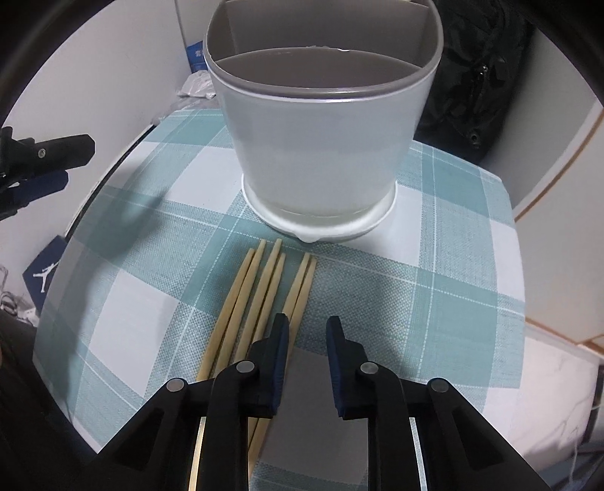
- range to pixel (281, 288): 139 mm
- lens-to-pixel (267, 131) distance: 79 mm
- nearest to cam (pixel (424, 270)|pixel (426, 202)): pixel (424, 270)
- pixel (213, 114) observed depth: 227 mm
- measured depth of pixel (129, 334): 121 mm
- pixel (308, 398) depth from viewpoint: 112 mm
